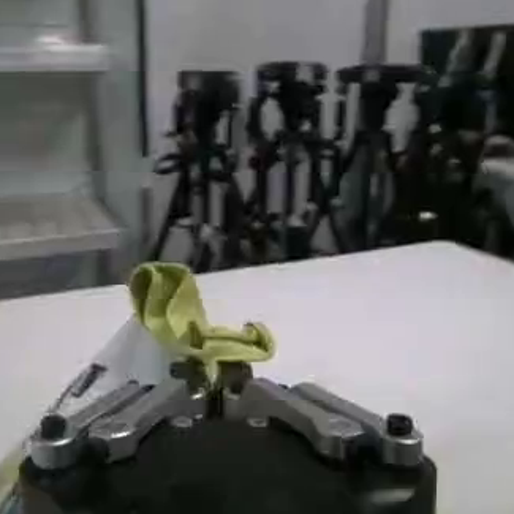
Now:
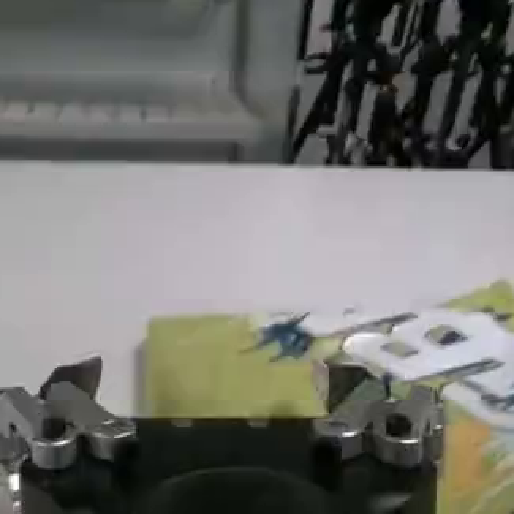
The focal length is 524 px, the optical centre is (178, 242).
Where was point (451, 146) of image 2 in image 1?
[295, 222]
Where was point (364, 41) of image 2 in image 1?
[203, 144]
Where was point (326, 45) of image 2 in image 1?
[172, 148]
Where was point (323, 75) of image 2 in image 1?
[175, 173]
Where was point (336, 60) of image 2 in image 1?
[183, 161]
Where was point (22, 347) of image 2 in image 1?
out of view
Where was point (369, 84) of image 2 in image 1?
[212, 182]
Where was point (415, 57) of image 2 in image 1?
[250, 151]
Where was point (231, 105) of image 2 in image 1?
[93, 212]
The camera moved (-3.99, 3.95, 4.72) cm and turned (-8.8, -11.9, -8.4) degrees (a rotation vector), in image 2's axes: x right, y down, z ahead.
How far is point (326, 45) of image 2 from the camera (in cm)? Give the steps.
Same point in image 1: (172, 148)
Lens distortion: small
Corrected for the turn = (172, 148) rotated by (8.8, 11.9, 8.4) degrees = (305, 67)
Parallax in y = 67 - 45 = 22 px
Pixels from centre = 67 - 242 = -175 px
Depth = (focal length * move down - pixels from centre * move ahead) / parallax = (524 * 3.95 - (-175) * 4.72) / 22 = (2069.8 - (-826)) / 22 = 2895.8 / 22 = 131.6 cm
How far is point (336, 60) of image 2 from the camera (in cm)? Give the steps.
Same point in image 1: (183, 161)
Lens distortion: small
Corrected for the turn = (183, 161) rotated by (8.8, 11.9, 8.4) degrees = (315, 83)
Parallax in y = 83 - 60 = 23 px
Pixels from centre = 83 - 242 = -159 px
Depth = (focal length * move down - pixels from centre * move ahead) / parallax = (524 * 3.95 - (-159) * 4.72) / 23 = (2069.8 - (-750.48)) / 23 = 2820.28 / 23 = 122.6 cm
